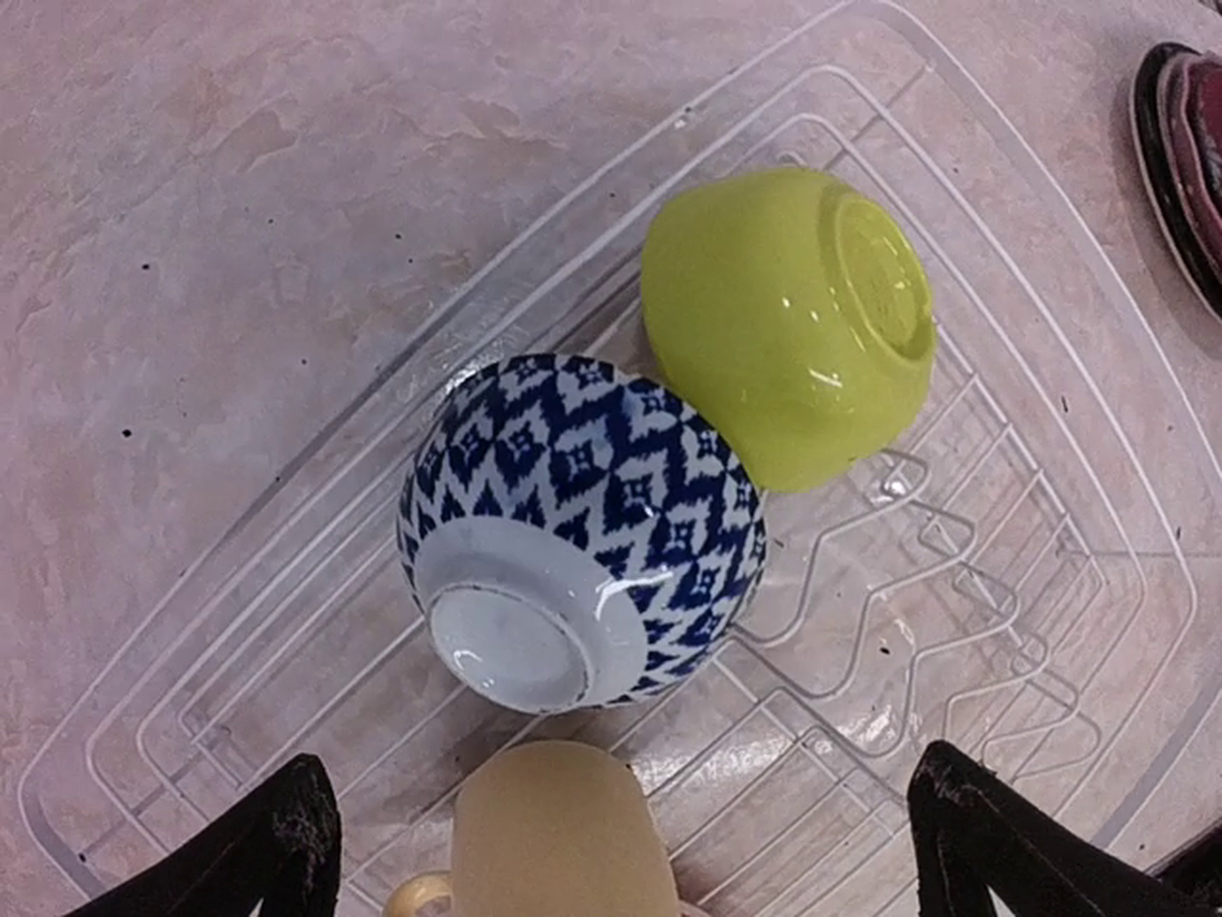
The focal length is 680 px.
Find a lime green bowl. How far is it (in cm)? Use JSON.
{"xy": [787, 297], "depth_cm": 17.2}
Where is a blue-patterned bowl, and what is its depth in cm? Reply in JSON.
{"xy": [583, 539], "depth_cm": 15.8}
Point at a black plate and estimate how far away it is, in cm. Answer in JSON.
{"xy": [1142, 106], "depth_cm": 27.5}
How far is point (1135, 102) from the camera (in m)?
0.28
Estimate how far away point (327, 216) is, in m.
0.27
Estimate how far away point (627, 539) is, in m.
0.16
